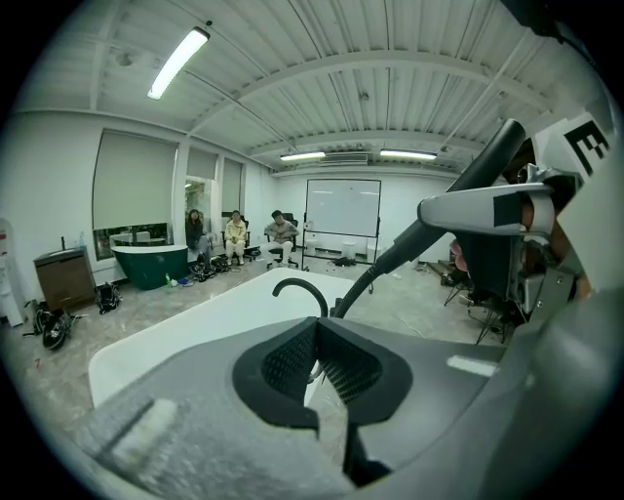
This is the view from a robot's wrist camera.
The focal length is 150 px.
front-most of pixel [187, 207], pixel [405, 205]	Pixel [187, 207].
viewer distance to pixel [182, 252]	1.90 m.
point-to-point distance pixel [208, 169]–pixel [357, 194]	3.21 m.
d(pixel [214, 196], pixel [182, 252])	1.64 m.
